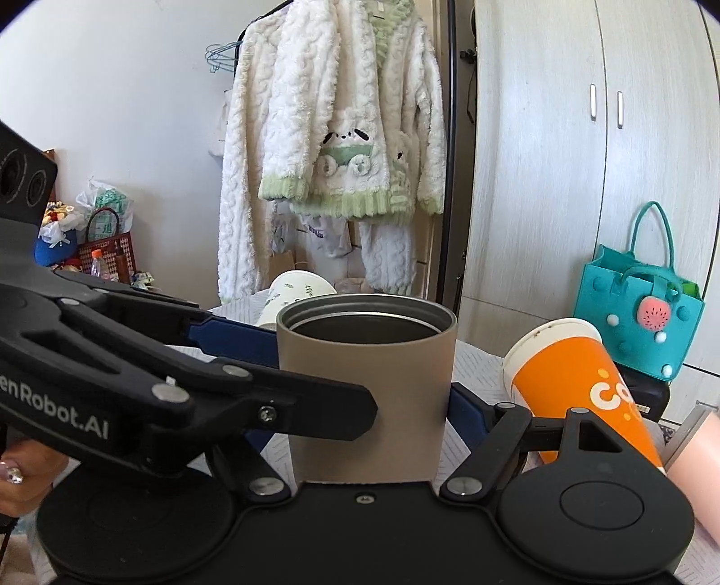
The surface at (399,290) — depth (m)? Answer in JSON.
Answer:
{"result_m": 1.102}
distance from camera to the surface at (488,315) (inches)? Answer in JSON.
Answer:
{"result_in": 36.6}
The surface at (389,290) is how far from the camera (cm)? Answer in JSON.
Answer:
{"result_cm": 109.0}
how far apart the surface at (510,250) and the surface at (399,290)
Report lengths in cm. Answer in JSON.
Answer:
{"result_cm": 39.9}
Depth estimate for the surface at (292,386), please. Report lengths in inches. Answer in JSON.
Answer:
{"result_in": 3.3}
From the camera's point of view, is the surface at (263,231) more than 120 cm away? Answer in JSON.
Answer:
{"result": false}
